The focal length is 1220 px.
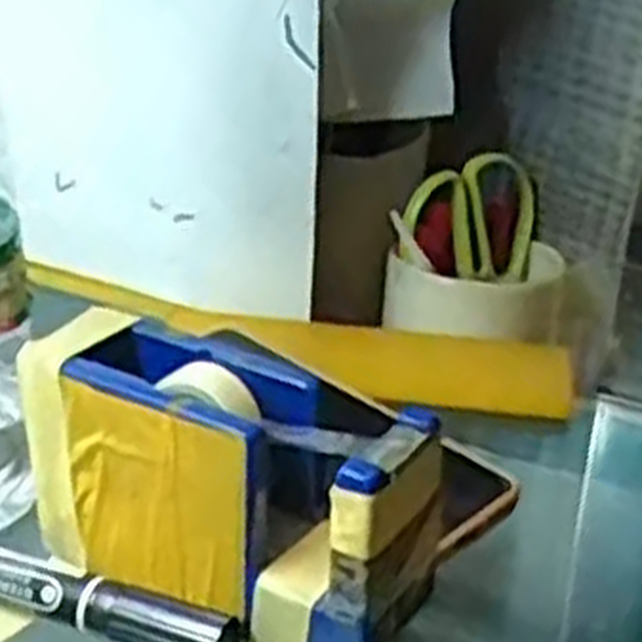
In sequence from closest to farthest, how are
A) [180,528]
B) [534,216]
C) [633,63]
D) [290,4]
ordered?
[180,528] → [290,4] → [633,63] → [534,216]

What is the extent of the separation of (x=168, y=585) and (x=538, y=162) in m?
0.326

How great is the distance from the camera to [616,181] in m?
0.596

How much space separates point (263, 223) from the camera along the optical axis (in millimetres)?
576

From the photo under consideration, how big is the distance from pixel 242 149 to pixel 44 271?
0.151m

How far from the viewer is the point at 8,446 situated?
1.377ft

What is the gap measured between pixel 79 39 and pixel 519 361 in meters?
0.254

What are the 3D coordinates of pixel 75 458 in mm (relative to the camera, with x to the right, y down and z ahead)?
(-81, 45, 396)

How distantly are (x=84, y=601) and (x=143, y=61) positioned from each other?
27.7 cm

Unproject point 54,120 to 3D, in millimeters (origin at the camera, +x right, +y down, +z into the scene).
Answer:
(-134, -100, 610)

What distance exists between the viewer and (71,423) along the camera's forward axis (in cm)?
39.1

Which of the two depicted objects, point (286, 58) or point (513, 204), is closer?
point (286, 58)

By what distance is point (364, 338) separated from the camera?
1.894 ft

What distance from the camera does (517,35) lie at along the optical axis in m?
0.609

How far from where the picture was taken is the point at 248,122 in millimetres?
553

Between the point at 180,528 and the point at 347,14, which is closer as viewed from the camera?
the point at 180,528

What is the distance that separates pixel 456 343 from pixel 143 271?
16.8 centimetres

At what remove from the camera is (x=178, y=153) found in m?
0.582

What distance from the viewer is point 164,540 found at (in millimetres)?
388

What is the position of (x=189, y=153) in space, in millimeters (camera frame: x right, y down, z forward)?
(-62, -79, 578)

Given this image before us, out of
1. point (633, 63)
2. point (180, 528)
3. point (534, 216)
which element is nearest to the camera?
point (180, 528)

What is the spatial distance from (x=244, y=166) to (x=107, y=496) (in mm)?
216

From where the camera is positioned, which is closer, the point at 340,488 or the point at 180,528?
the point at 340,488
